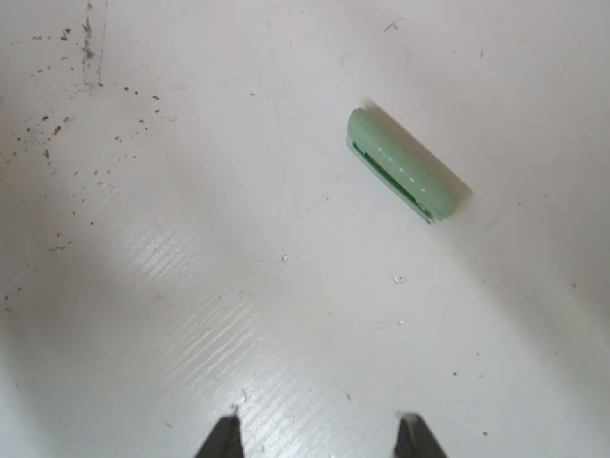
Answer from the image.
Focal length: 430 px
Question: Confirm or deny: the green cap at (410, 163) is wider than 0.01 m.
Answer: yes

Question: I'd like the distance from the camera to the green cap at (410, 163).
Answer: roughly 0.185 m

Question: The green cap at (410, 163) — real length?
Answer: roughly 0.060 m

